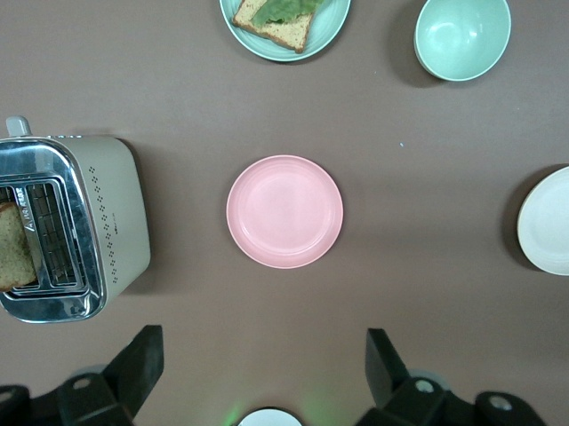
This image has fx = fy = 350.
> What's the distance from my viewpoint to the flat round pale pink plate near [284, 212]? Tell me briefly.
That's 61.1 cm.
> Is the flat round pale pink plate near [284, 212]'s width under 28 cm? Yes or no?
Yes.
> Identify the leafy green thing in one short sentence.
It is a piece of lettuce or a similar leafy green.
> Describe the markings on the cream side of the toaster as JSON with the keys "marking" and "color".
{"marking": "rows of small dots or diamonds", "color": "dark"}
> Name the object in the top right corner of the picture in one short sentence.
It is an empty bowl.
